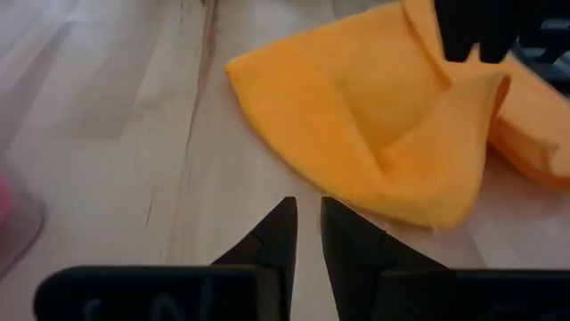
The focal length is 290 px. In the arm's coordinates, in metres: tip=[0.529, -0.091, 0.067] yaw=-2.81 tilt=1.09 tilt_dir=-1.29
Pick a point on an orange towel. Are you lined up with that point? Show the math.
Orange towel: pixel (357, 116)
Where the gripper would land, going straight down: (295, 275)
Error right in the image ≈ 0.045 m
Error up in the image ≈ 0.109 m
Image right, in the arm's axes = (cos(yaw), sin(yaw)) = (cos(-2.81), sin(-2.81)) = (-0.946, -0.326)
Image up, in the arm's axes = (-sin(yaw), cos(yaw)) = (0.326, -0.946)
Move = error right * image right + error up * image up = 0.045 * (-0.946, -0.326) + 0.109 * (0.326, -0.946) = (-0.007, -0.118) m
Target = tip + move = (0.529, -0.091) + (-0.007, -0.118) = (0.522, -0.209) m
Length of the move = sqrt((-0.007)^2 + (-0.118)^2) = 0.118 m
Lined up (within 0.02 m)? 0.118 >= 0.02, so no
